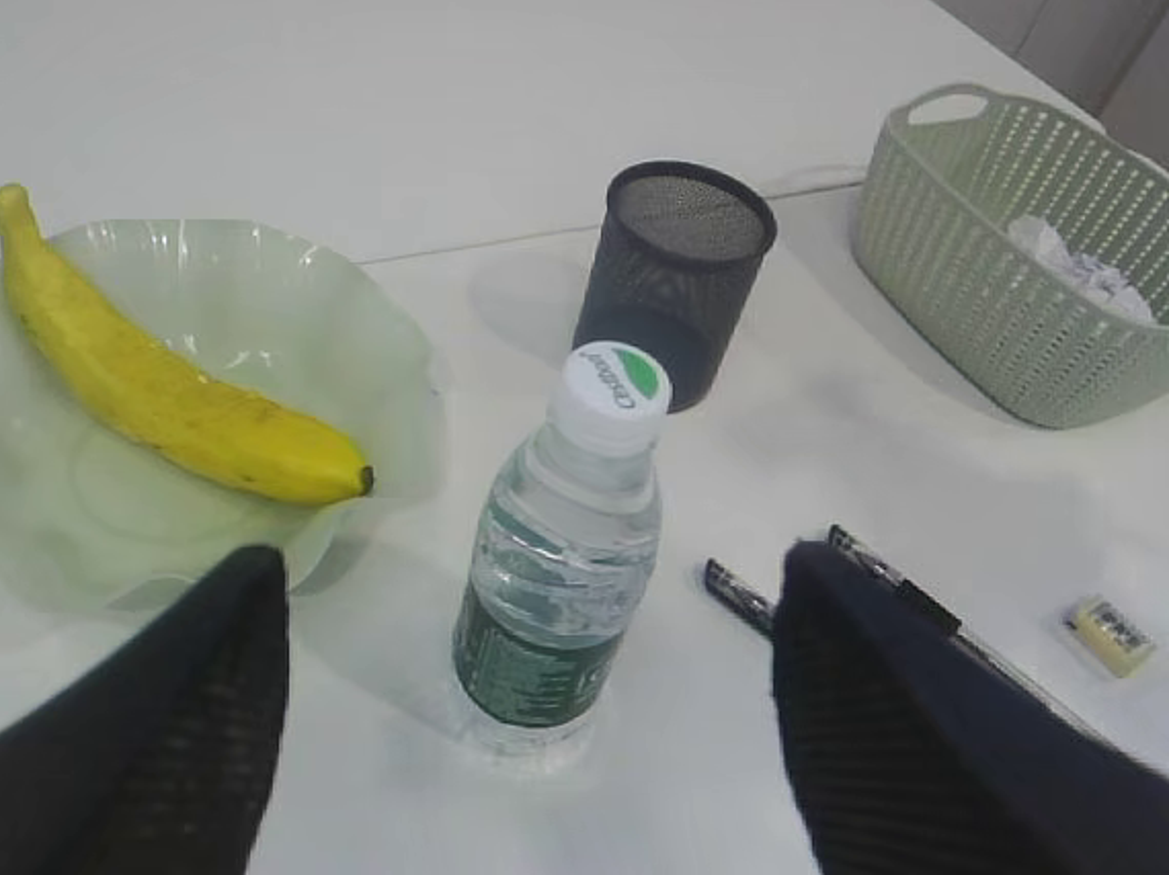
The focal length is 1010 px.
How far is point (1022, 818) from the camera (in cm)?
6.6
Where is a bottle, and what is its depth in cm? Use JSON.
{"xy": [565, 548], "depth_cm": 30.1}
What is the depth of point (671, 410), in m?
0.523
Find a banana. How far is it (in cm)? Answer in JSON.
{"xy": [222, 433], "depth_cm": 42.2}
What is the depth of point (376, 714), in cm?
38.5
